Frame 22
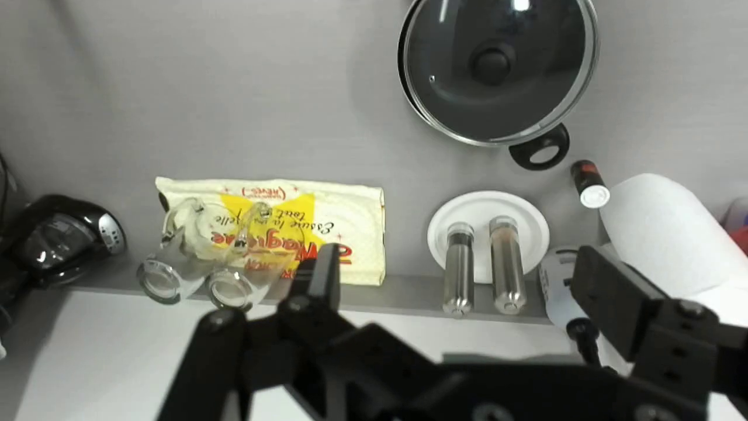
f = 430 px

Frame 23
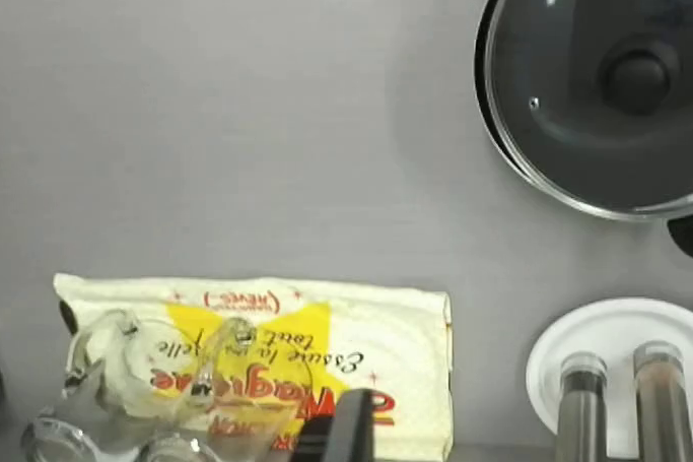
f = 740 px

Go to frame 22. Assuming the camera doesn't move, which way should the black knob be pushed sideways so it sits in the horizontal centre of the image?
Left
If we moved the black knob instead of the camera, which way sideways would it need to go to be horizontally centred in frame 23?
Left
